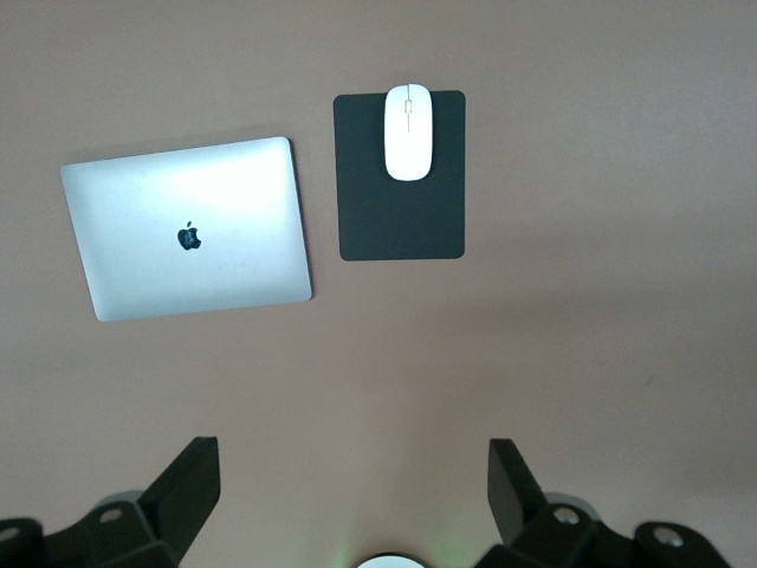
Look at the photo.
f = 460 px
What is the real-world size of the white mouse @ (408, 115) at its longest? Around 4.4 inches long.
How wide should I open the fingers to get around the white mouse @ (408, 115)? Something like 2.3 inches.
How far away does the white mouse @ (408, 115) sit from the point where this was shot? 21.8 inches.
